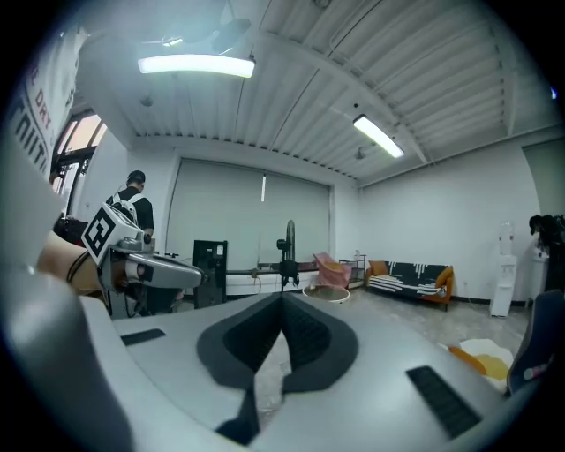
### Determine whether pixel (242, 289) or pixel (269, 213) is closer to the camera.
Pixel (242, 289).

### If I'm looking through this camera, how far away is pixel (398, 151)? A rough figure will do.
1.5 meters.

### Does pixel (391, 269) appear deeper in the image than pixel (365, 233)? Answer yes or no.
No.

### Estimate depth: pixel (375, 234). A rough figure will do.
3.0 meters.

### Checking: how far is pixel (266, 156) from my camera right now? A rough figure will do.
2.4 meters.

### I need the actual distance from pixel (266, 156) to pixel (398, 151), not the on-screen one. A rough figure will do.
2.4 meters.

